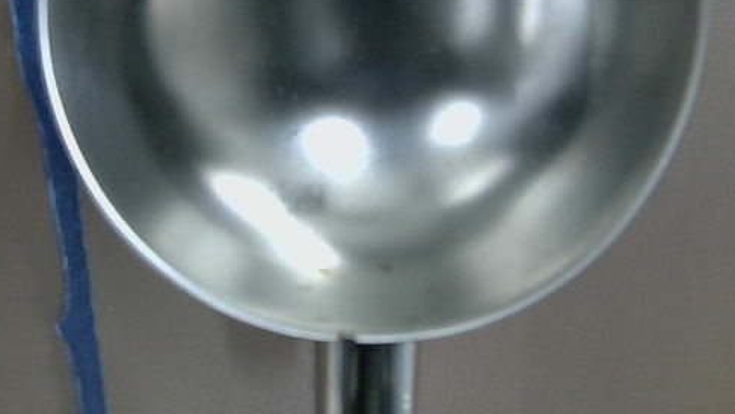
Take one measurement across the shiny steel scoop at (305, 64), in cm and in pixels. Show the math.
True size: about 12.4 cm
Edge pixels: (46, 64), (698, 64)
Apparent size = 698 - 46 = 652 px
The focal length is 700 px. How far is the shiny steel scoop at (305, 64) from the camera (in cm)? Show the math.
Depth = focal length * true size / apparent size = 700 * 12.4 / 652 = 13.3 cm
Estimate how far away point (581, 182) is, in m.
0.133
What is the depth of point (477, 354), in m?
0.199
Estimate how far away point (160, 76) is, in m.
0.130
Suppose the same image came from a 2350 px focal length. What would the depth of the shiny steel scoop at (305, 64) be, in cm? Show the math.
Depth = focal length * true size / apparent size = 2350 * 12.4 / 652 = 44.7 cm
